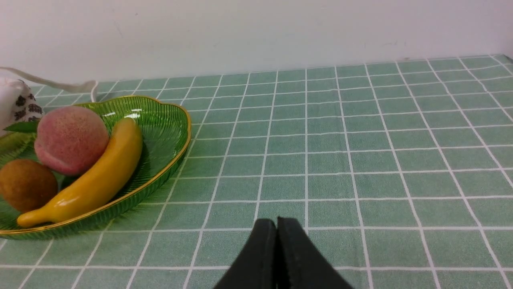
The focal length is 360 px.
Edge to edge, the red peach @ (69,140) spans 7.0 cm.
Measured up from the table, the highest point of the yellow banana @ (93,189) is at 5.0 cm.
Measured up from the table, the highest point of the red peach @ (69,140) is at 8.6 cm.
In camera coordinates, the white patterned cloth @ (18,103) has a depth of 48.9 cm.
